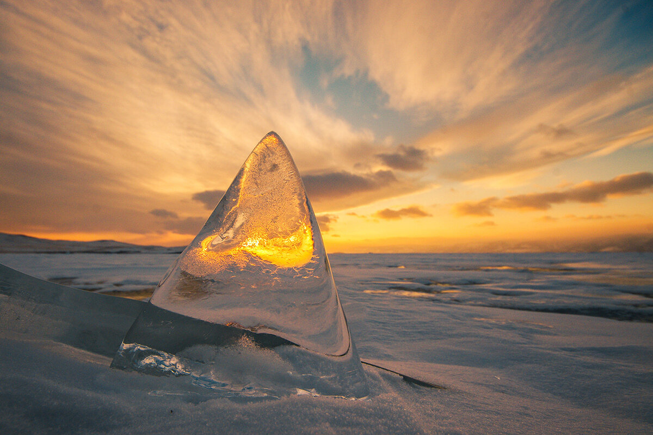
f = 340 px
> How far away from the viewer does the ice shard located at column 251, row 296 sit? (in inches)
26.4 inches
